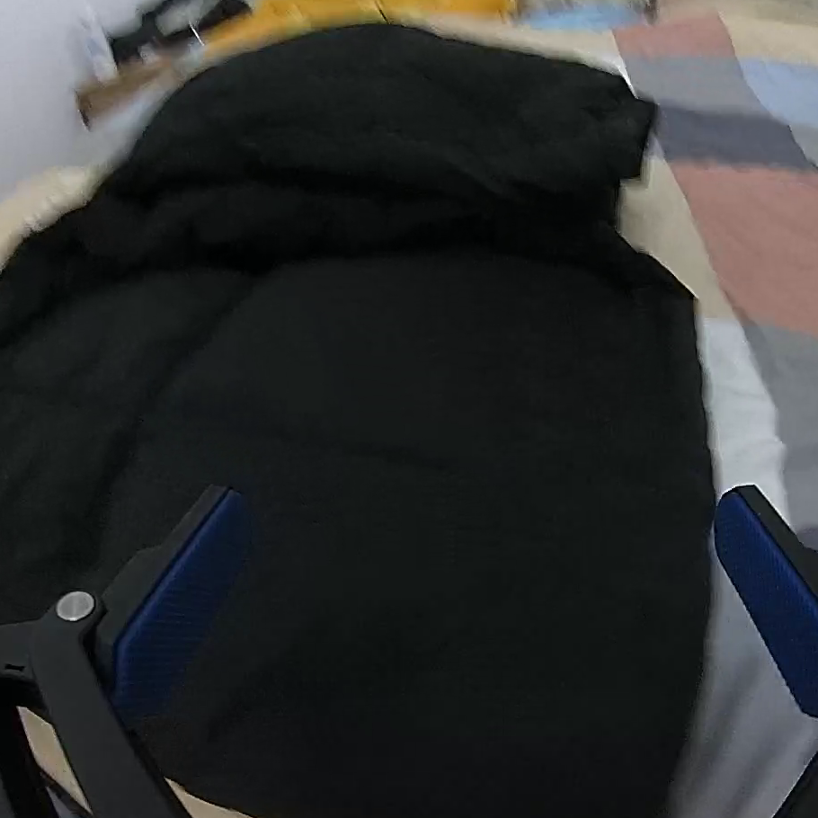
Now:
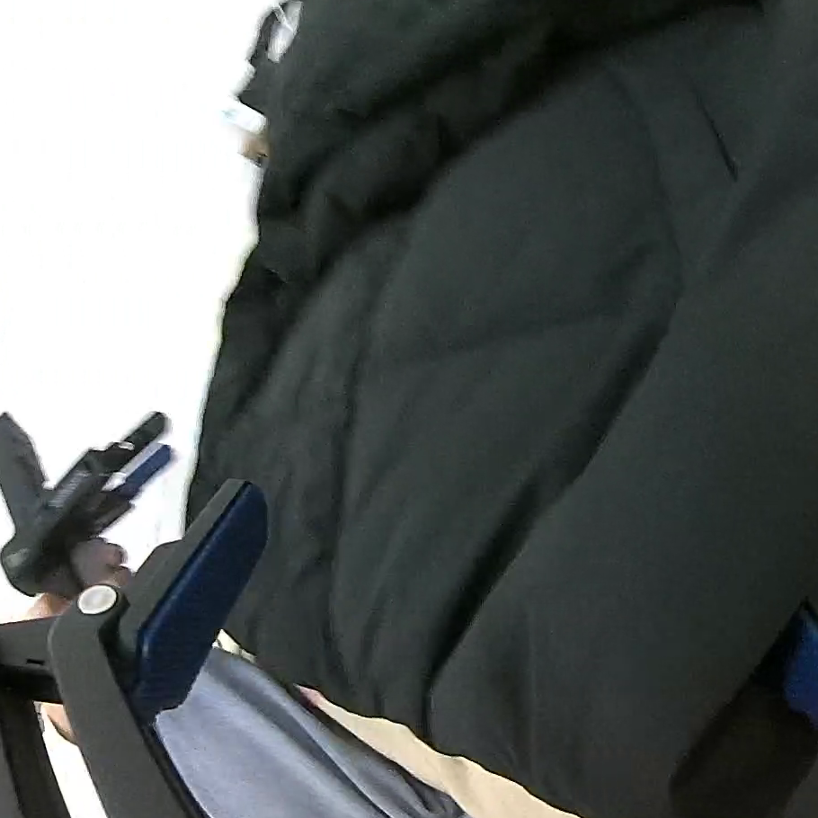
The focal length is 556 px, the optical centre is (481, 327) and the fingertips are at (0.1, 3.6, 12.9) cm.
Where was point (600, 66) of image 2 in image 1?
[485, 266]
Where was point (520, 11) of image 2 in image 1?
[458, 187]
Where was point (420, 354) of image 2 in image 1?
[244, 420]
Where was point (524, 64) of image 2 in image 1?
[428, 226]
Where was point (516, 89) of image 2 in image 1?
[407, 239]
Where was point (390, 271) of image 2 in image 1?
[218, 320]
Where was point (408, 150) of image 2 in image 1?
[286, 227]
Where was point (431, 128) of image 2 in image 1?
[319, 222]
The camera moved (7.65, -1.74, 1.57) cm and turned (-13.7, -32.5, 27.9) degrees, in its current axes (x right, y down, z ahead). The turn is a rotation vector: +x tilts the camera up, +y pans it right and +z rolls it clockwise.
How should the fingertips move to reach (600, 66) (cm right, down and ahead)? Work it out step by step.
Same point in image 1: (485, 266)
Lens distortion: too large to triangulate
Estimated depth ~ 26.8 cm
Right of the camera ~ 6.4 cm
Down from the camera ~ -14.0 cm
Offset = (right, down, depth) - fingertips = (6.4, -14.0, 26.8) - (0.1, 3.6, 12.9) = (6.3, -17.6, 13.9) cm
Between the fingers? no
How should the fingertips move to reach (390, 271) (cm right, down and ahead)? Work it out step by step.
Same point in image 1: (218, 320)
Lens distortion: too large to triangulate
Estimated depth ~ 32.4 cm
Right of the camera = (x - centre x) * depth / focal length = (390 - 481) * 32.4 / 556 = -5.3 cm
Down from the camera = (y - centre y) * depth / focal length = (271 - 327) * 32.4 / 556 = -3.3 cm
Offset = (right, down, depth) - fingertips = (-5.3, -3.3, 32.4) - (0.1, 3.6, 12.9) = (-5.4, -6.9, 19.5) cm
Between the fingers? no
